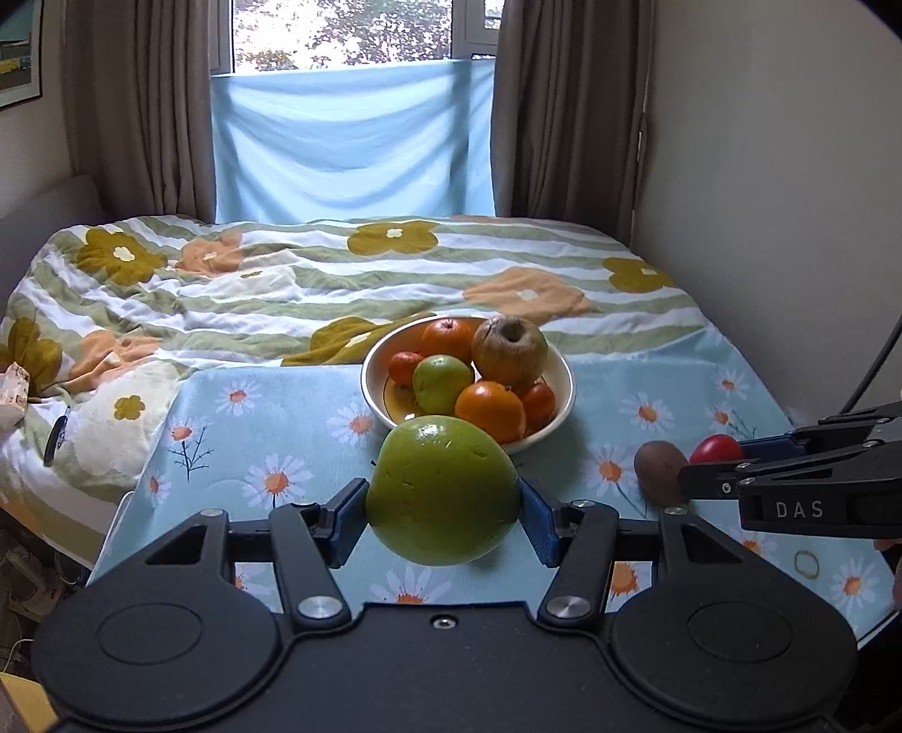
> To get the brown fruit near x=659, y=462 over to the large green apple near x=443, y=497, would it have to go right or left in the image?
left
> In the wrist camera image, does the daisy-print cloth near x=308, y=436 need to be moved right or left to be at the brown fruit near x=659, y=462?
right
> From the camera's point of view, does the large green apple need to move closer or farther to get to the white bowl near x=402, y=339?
farther
